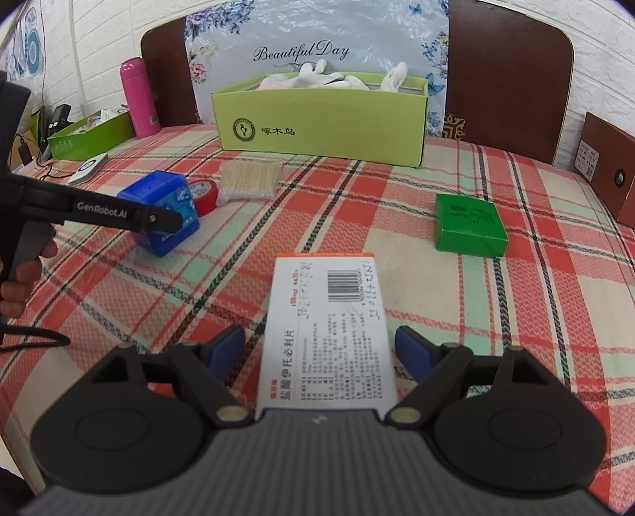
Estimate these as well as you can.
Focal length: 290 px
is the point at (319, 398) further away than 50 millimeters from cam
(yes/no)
yes
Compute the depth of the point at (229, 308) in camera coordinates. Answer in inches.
Depth: 7.5 inches.
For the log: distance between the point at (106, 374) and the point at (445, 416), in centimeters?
My estimate is 9.2 centimeters.
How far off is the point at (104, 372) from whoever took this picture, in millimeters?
66 millimeters, roughly.
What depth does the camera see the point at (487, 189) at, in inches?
Close to 11.5 inches.
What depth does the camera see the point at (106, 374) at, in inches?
Approximately 2.6 inches.
